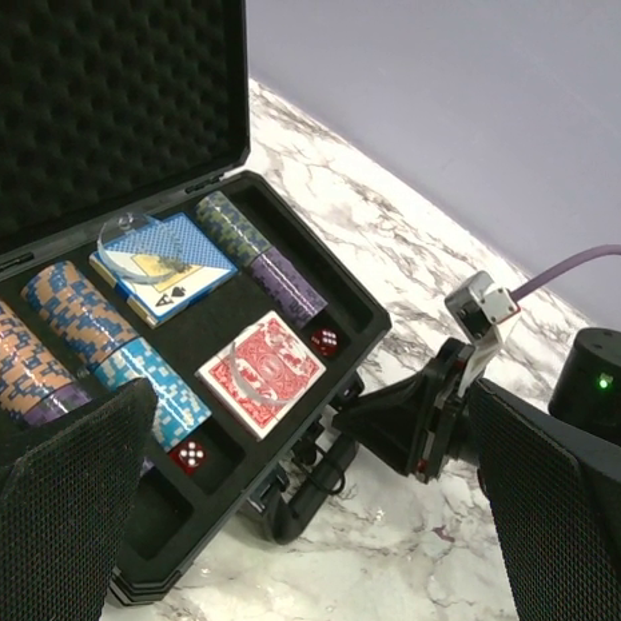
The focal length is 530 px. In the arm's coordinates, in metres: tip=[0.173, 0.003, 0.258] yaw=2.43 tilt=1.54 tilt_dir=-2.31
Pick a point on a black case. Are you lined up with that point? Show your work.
Black case: at (60, 114)
Spot straight below the gripper: (116, 550)
Error right in the image ~ -0.114 m
Error up in the image ~ 0.250 m
Image right, in the arm's axes = (cos(yaw), sin(yaw)) = (cos(2.43), sin(2.43)) = (-0.757, 0.653)
Image up, in the arm's axes = (-sin(yaw), cos(yaw)) = (-0.653, -0.757)
Move = error right * image right + error up * image up = -0.114 * (-0.757, 0.653) + 0.250 * (-0.653, -0.757) = (-0.077, -0.264) m
Target = tip + move = (0.173, 0.003) + (-0.077, -0.264) = (0.096, -0.261) m
Length of the move = sqrt((-0.077)**2 + (-0.264)**2) = 0.275 m
Lined up (within 0.02 m)? 0.275 >= 0.02, so no
